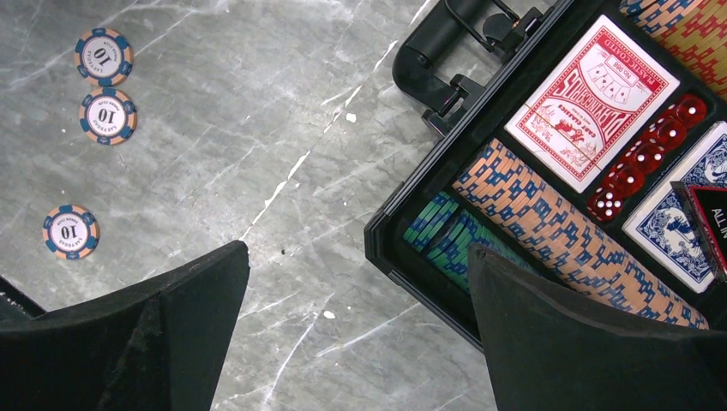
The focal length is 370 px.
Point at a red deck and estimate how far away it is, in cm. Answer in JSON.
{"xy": [591, 103], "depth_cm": 23.0}
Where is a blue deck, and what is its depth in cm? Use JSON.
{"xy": [677, 205], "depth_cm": 23.4}
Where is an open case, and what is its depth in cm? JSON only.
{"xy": [384, 247], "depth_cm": 22.0}
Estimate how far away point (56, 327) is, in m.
0.06
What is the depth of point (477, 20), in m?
0.24
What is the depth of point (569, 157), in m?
0.23
